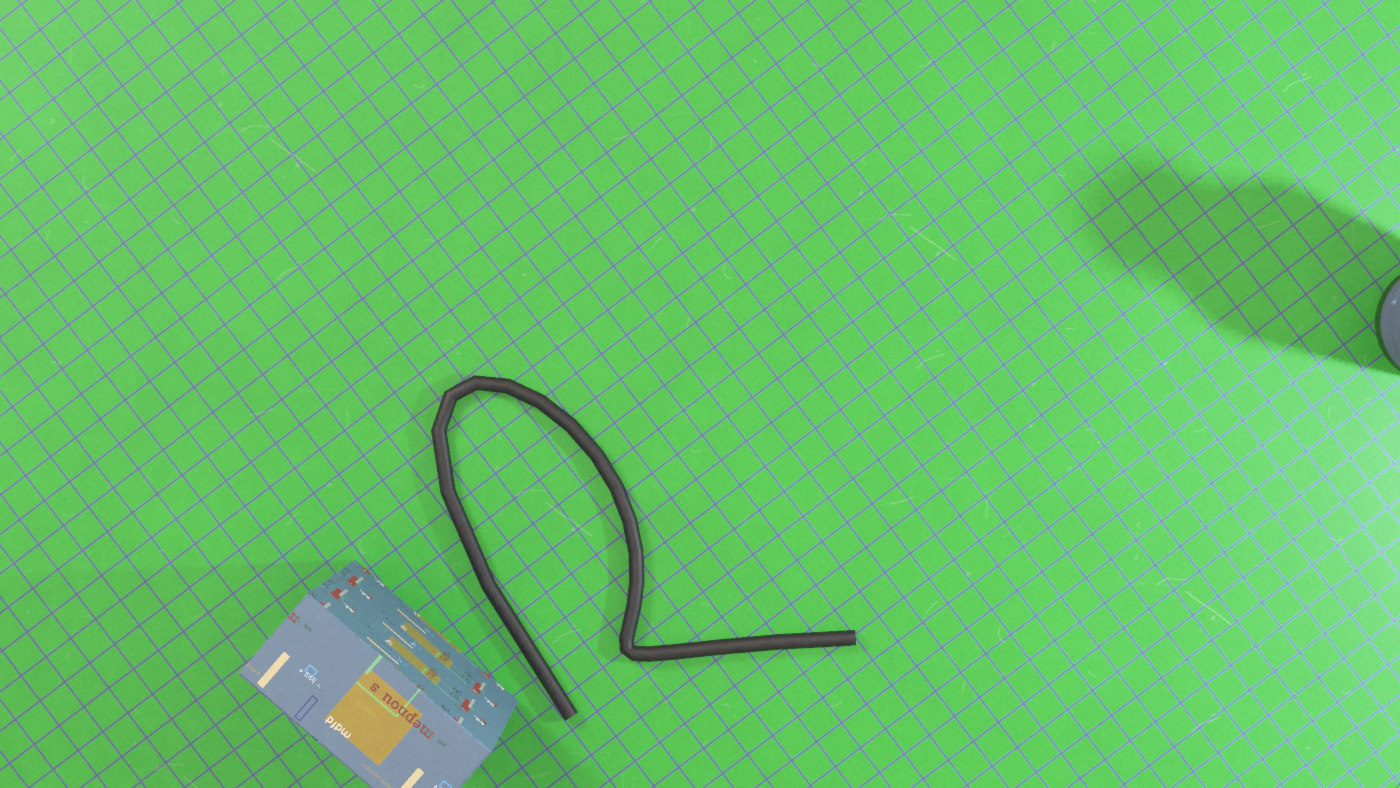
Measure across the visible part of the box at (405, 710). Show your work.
Physical span ≈ 8.9 cm
Opposite edges: (291, 612), (475, 770)
Apparent span = √((475 − 291)² + (770 − 612)²) = 243 px
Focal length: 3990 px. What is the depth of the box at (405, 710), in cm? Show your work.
Depth = focal length × physical span ÷ apparent span = 3990 × 8.9 ÷ 243 = 146.1 cm
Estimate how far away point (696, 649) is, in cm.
163.1
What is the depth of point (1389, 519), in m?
1.634
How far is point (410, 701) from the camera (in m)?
1.458
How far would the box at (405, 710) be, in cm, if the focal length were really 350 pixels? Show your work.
Depth = focal length × physical span ÷ apparent span = 350 × 8.9 ÷ 243 = 12.8 cm
